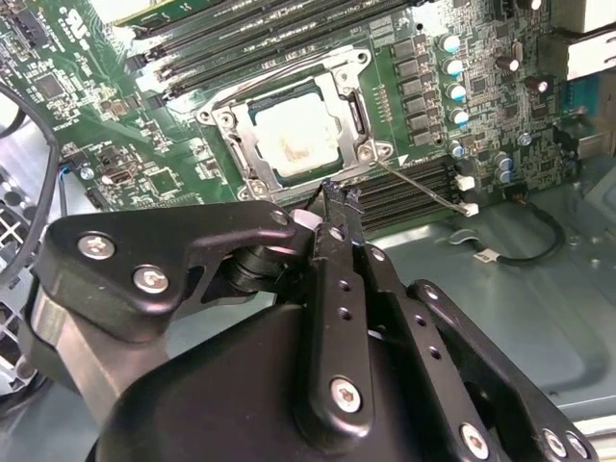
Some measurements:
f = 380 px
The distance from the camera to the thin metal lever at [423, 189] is 9.6 inches.
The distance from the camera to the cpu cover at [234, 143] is 8.8 inches.
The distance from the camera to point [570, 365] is 6.4 inches.
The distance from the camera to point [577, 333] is 6.8 inches.
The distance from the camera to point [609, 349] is 6.3 inches.
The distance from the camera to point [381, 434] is 2.6 inches.
